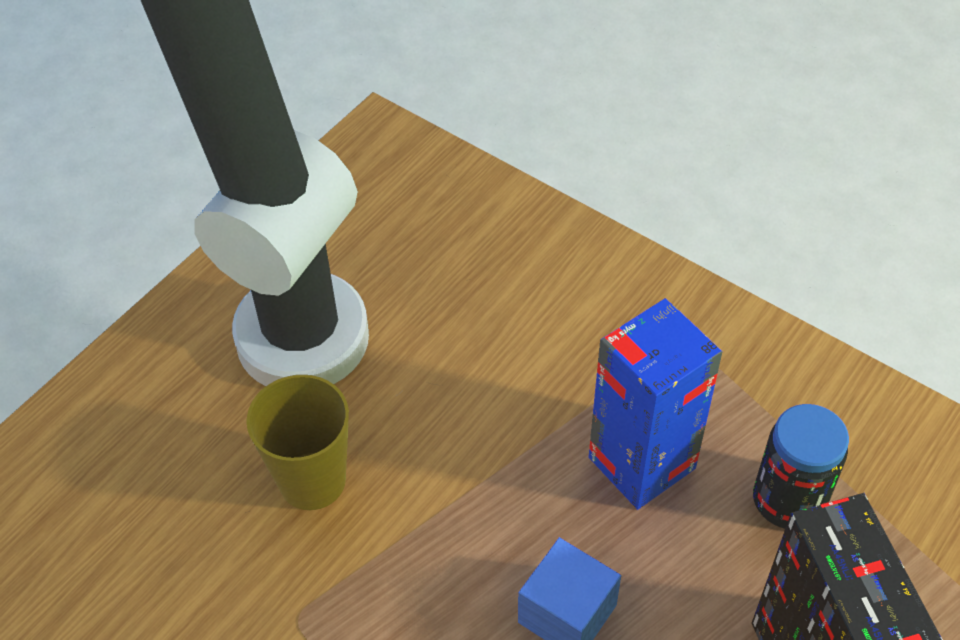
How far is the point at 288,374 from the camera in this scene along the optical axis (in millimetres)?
1299

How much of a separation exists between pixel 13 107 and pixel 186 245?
508 millimetres

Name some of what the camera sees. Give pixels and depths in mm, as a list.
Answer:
- jar (800,462): 1135 mm
- cube (568,595): 1122 mm

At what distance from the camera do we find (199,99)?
1.062 meters

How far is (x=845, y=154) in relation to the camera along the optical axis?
2419mm

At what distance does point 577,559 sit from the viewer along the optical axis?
114.2cm

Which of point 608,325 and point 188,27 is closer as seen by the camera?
point 188,27

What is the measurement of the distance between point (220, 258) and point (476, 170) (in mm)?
394

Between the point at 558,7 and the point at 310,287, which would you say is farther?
the point at 558,7

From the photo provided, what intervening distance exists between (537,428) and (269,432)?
260 mm

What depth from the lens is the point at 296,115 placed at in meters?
2.499

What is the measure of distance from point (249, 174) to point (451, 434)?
33.6 centimetres

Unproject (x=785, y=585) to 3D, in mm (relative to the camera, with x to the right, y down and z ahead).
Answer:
(243, 211, 1061)

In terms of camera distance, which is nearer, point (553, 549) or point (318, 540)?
point (553, 549)

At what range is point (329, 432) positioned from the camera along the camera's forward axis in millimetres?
1248

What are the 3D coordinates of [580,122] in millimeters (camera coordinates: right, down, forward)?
(187, -367, 2477)

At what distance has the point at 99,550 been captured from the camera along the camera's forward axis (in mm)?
1225

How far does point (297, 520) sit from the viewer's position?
1241 mm
